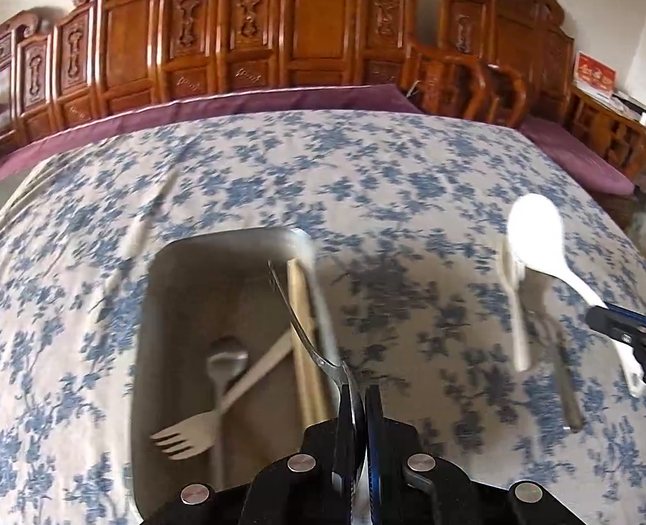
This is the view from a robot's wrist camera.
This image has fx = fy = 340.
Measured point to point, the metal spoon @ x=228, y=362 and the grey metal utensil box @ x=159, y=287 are 76 mm apart.
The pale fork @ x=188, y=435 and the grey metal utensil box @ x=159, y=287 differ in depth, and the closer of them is the pale fork.
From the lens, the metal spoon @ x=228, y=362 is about 233 mm away.
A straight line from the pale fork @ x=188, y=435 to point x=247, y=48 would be 1246 mm long.
